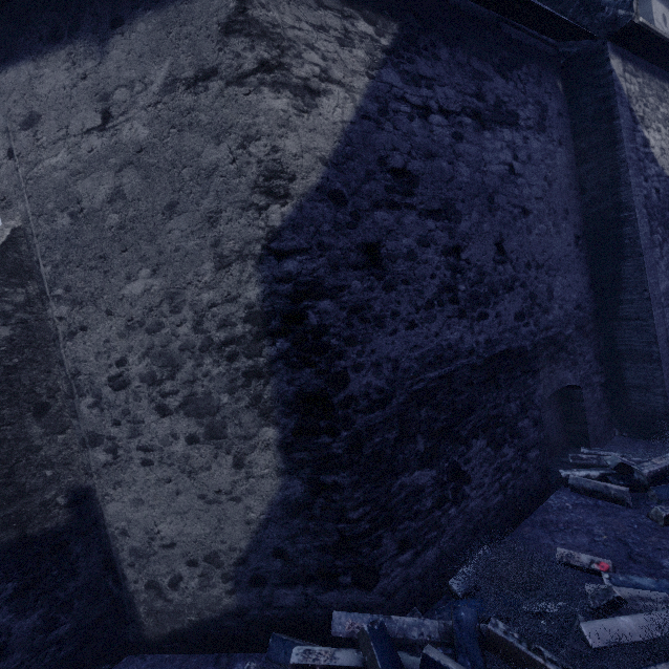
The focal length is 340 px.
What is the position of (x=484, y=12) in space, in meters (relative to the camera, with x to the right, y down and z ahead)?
(2.22, -4.76, 4.95)

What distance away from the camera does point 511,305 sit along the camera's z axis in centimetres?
482

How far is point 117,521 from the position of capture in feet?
12.4

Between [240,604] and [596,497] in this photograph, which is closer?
[240,604]

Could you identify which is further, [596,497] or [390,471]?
[596,497]

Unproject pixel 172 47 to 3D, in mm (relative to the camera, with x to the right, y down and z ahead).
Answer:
(-1560, -2762, 3233)

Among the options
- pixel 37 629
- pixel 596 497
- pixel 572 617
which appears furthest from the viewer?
pixel 596 497

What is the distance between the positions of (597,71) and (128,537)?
31.9 ft

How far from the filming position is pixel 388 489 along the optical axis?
3500 mm

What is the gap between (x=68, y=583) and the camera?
11.9ft

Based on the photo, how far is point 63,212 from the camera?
11.8 ft

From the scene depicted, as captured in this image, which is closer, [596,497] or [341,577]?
[341,577]

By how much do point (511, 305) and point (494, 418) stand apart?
1.63m

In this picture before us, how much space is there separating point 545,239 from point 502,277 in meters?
1.45

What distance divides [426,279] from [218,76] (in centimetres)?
294

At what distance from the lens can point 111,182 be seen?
11.4ft

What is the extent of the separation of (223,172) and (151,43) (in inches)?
57.4

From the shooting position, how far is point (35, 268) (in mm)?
3721

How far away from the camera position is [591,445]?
5952 millimetres

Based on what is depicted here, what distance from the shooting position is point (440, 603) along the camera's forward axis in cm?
373

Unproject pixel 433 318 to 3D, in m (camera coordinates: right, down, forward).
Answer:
(1.18, -0.19, 4.00)

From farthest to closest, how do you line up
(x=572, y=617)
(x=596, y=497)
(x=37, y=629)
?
(x=596, y=497)
(x=37, y=629)
(x=572, y=617)

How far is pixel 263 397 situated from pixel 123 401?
1.62 m
